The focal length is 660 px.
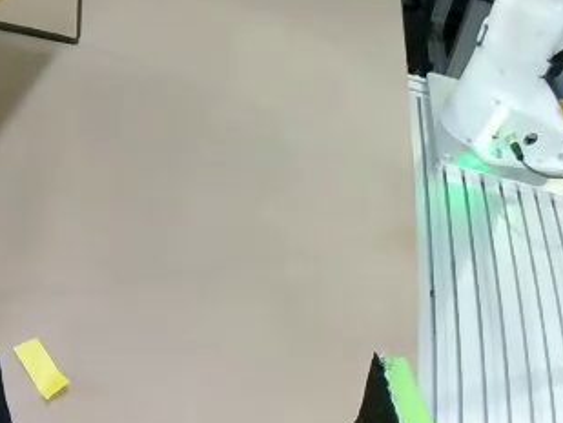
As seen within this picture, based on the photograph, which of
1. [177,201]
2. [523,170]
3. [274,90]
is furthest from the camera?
[523,170]

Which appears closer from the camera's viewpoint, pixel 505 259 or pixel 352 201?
pixel 352 201

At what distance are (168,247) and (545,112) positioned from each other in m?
0.655

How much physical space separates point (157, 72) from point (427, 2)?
7.112 ft

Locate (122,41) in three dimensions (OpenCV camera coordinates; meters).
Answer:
(-0.181, -0.198, 0.736)

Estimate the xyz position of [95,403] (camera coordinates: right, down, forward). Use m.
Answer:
(-0.123, 0.133, 0.426)

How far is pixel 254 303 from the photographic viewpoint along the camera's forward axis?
1.709ft

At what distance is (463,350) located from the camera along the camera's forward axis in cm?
72.3

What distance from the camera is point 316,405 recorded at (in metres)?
0.470

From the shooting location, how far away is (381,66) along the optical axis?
2.696 feet

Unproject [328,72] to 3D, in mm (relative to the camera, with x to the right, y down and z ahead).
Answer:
(59, -166, 782)

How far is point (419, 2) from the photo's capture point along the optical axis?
2.607m

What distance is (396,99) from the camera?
77.6cm

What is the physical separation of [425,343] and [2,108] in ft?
1.688

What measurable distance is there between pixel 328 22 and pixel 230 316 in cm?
50.9

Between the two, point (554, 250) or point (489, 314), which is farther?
point (554, 250)

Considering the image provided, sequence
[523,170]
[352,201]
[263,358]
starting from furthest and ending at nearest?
1. [523,170]
2. [352,201]
3. [263,358]

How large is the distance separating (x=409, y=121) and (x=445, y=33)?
6.687 ft

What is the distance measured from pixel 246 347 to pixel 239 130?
10.10 inches

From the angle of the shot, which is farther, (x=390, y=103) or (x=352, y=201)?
(x=390, y=103)

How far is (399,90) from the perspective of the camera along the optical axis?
79.0 cm

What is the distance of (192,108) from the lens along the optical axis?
67.7 cm

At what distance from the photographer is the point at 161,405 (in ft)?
1.441
